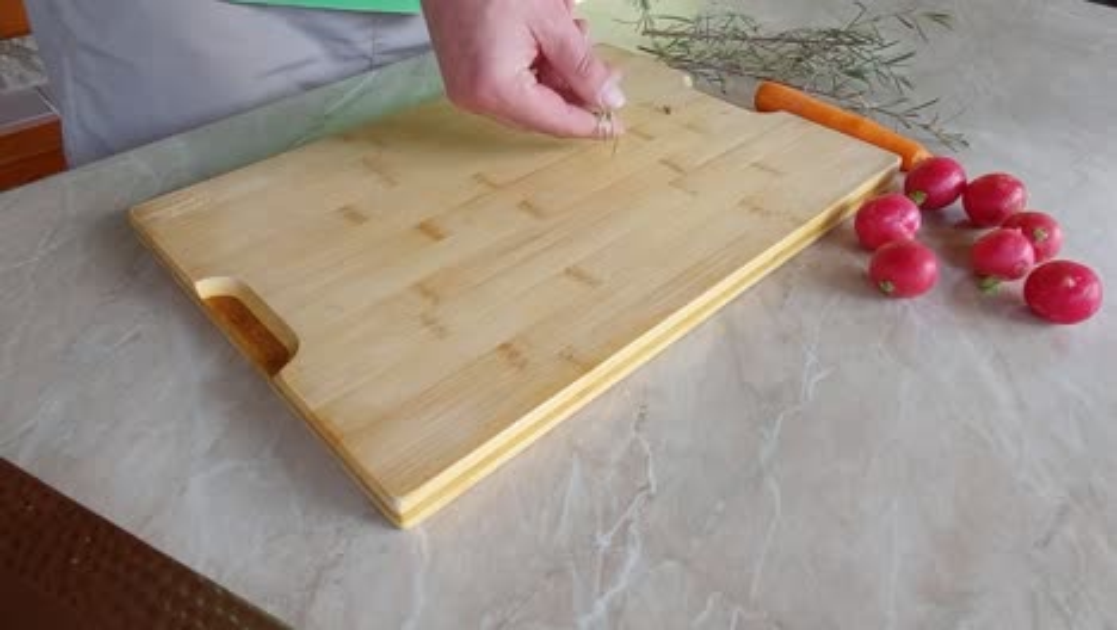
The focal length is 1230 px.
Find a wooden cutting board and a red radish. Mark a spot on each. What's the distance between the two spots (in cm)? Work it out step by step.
Wooden cutting board: at (497, 263), depth ≈ 56.5 cm
Red radish: at (1063, 292), depth ≈ 55.8 cm
Offset in the image plane ≈ 25.7 cm
Depth offset = 56.5 - 55.8 = 0.7 cm
Total distance = sqrt(offset in the image plane^2 + depth offset^2) = sqrt(25.7^2 + 0.7^2) = 25.7 cm
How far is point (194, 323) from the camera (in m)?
0.557
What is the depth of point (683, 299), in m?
0.548
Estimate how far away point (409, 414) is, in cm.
49.1
